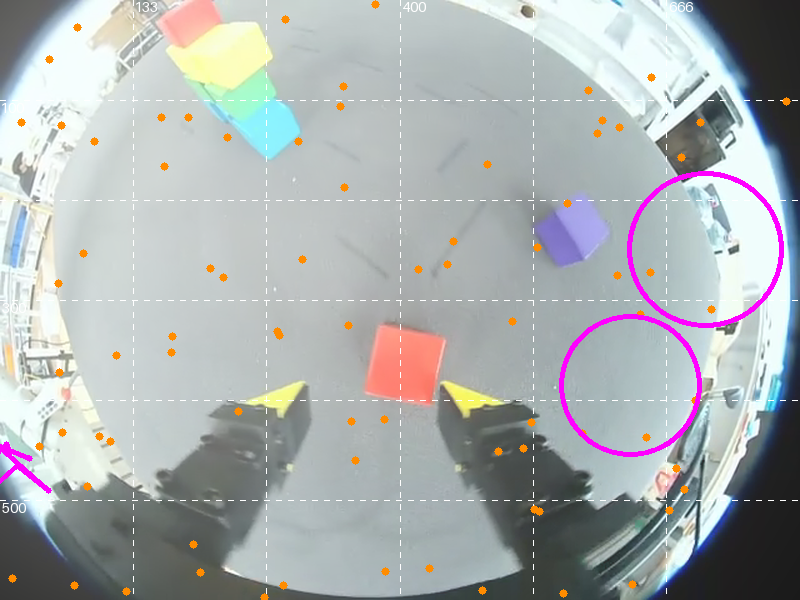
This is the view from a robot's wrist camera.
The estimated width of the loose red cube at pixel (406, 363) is 2.9cm.
